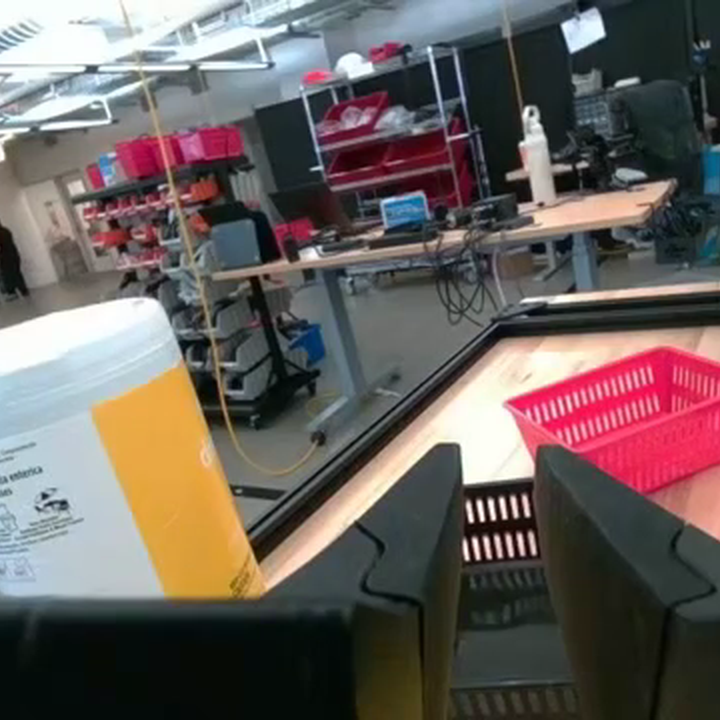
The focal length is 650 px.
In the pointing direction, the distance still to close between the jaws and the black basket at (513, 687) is 4in.
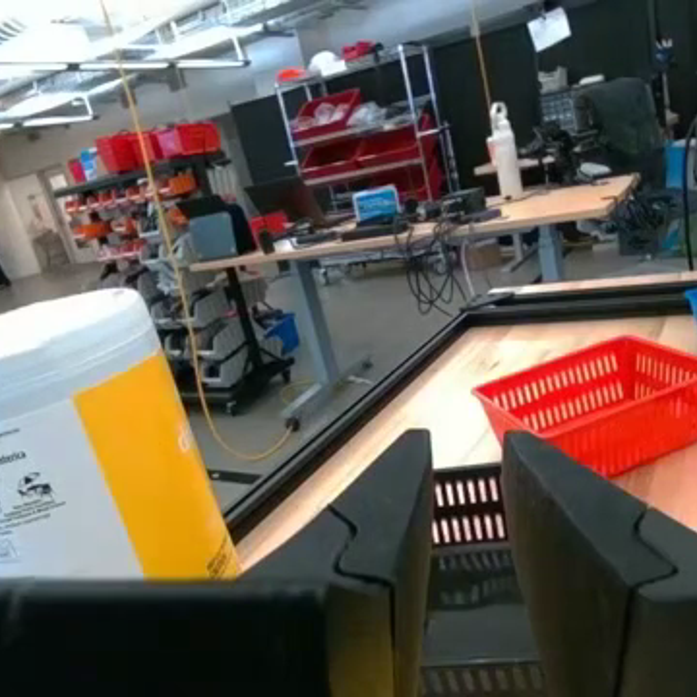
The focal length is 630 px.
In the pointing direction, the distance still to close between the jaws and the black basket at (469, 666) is 4in.
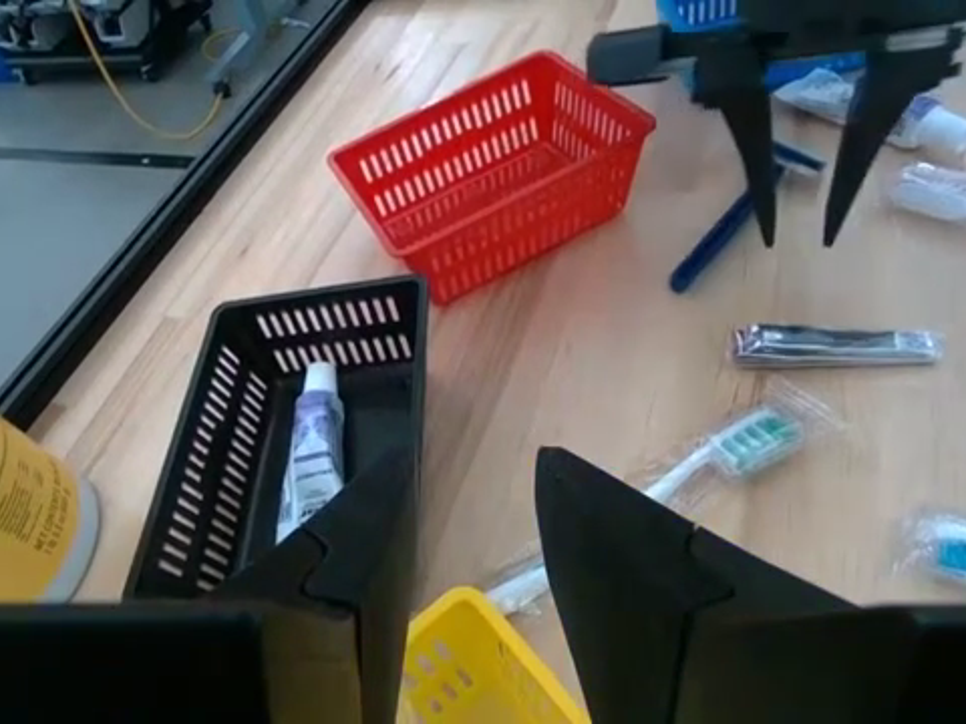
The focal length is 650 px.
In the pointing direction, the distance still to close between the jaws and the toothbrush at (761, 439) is 5in.
